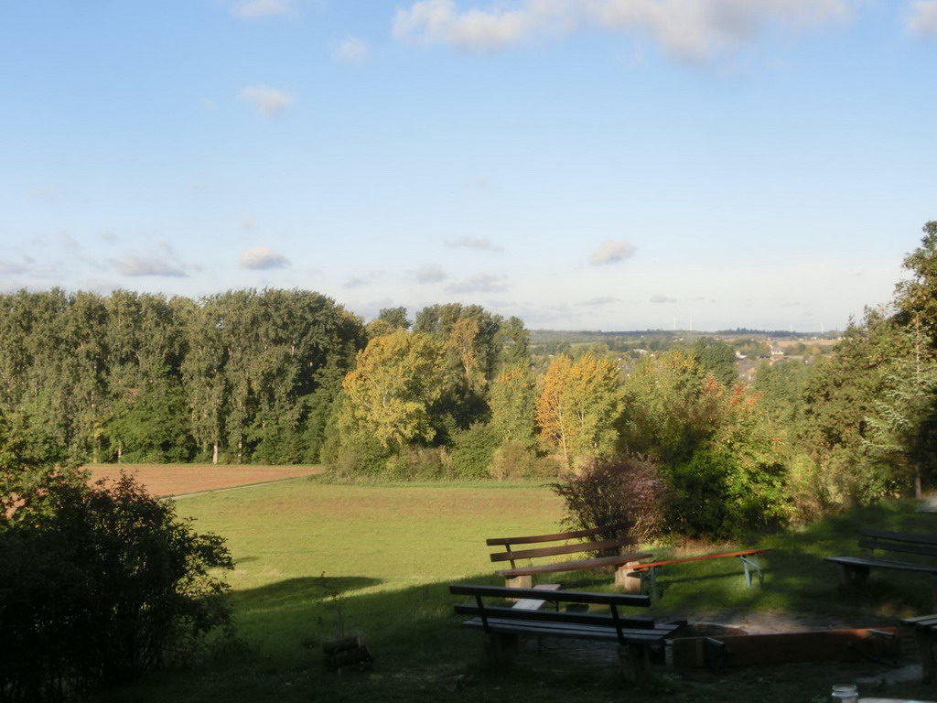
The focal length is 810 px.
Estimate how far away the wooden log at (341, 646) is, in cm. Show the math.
Opposite edges: (322, 649), (359, 641)
Real size ~ 36.1 cm
Size in pixels = sqrt((359 - 322)**2 + (649 - 641)**2) = 38 px
Distance = focal length * real size / size in pixels = 810 * 36.1 / 38 = 769.5 cm
